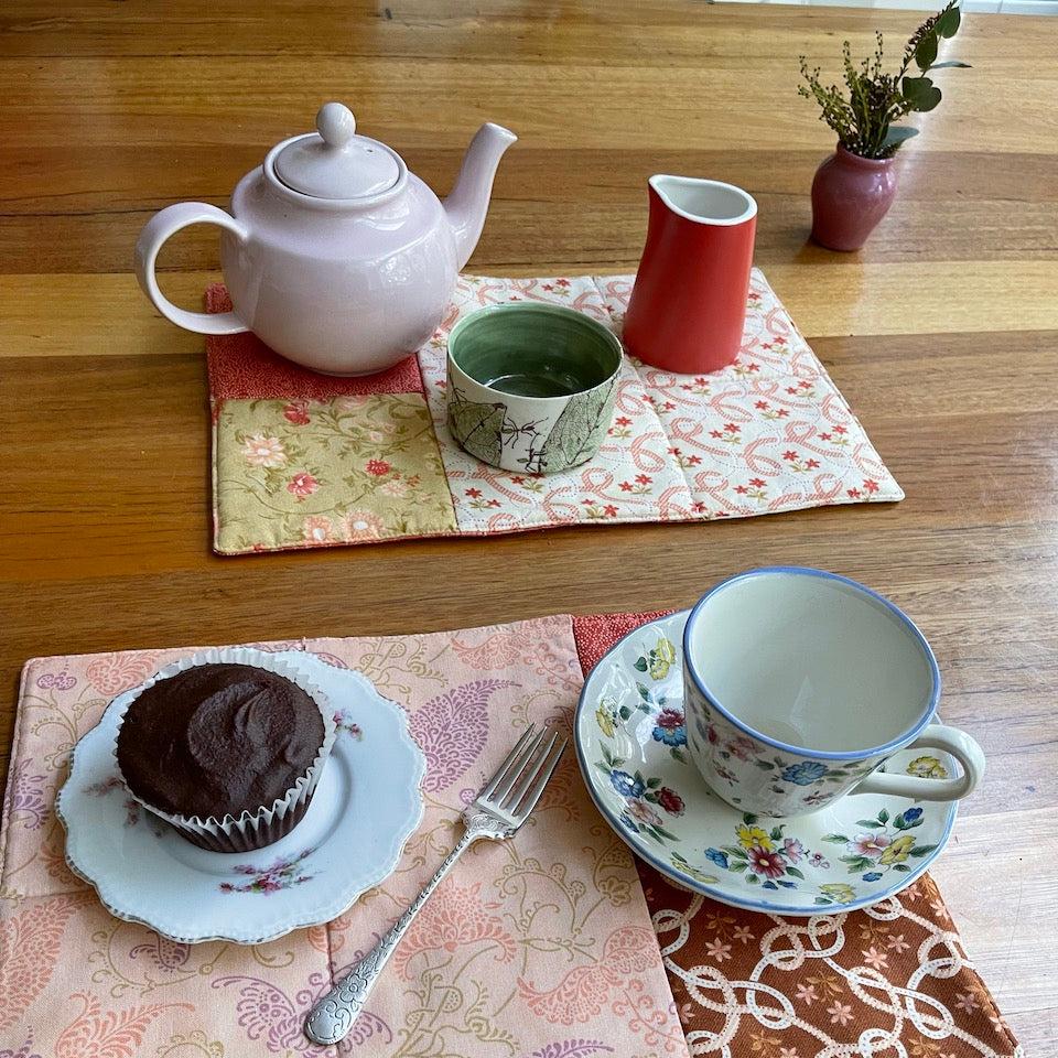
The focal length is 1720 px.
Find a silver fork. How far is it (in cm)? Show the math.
Location: (477, 824)
Endpoints: (314, 1040), (557, 732)
Size in pixels = √((557 − 314)² + (1040 − 732)²) = 392 px
True size ≈ 15.8 cm
Depth = focal length × true size / size in pixels = 1720 × 15.8 / 392 = 69.3 cm
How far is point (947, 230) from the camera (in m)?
1.142
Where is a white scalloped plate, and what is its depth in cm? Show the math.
Location: (271, 873)
Endpoints: (76, 873), (417, 787)
Size in pixels = √((417 − 76)² + (873 − 787)²) = 352 px
True size ≈ 13.5 cm
Depth = focal length × true size / size in pixels = 1720 × 13.5 / 352 = 66.0 cm
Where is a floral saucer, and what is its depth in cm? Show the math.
Location: (722, 832)
Endpoints: (576, 716), (904, 885)
Size in pixels = √((904 − 576)² + (885 − 716)²) = 369 px
True size ≈ 14.8 cm
Depth = focal length × true size / size in pixels = 1720 × 14.8 / 369 = 69.0 cm
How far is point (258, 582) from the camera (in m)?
0.798
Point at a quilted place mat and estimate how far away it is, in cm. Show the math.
Location: (443, 489)
Endpoints: (217, 451), (862, 429)
Size in pixels = √((862 − 217)² + (451 − 429)²) = 645 px
True size ≈ 33.7 cm
Depth = focal length × true size / size in pixels = 1720 × 33.7 / 645 = 89.9 cm
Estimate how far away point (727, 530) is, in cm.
86.3
